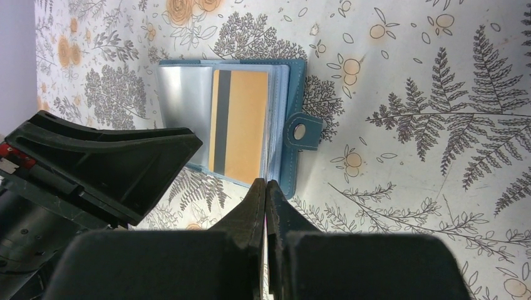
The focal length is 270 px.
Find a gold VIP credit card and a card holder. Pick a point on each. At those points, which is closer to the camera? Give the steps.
Gold VIP credit card: at (240, 85), depth ≈ 20.5 cm
Card holder: at (185, 100), depth ≈ 24.8 cm
Comparison: 20.5 < 24.8
Closer to the camera: gold VIP credit card
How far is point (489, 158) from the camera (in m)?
0.138
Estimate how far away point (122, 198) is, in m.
0.202
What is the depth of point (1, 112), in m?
0.507
